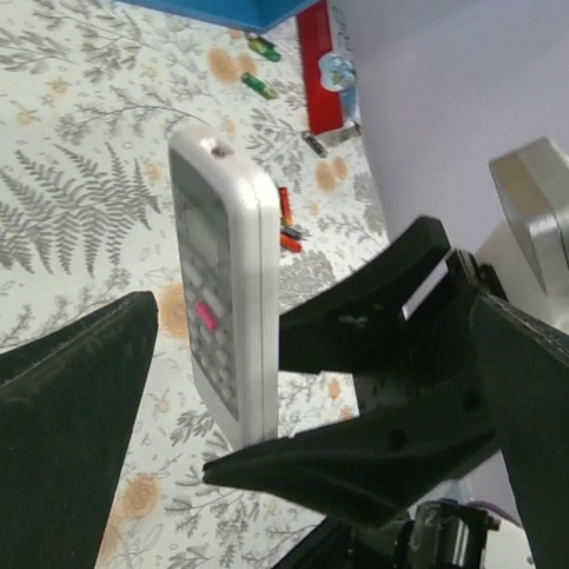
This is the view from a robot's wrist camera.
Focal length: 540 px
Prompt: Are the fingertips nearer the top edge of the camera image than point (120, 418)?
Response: Yes

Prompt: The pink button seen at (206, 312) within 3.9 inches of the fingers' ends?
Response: Yes

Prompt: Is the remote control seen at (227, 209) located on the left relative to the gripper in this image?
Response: Yes

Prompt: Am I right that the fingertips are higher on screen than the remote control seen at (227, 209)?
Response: No

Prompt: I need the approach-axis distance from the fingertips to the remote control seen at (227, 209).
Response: 0.9 inches

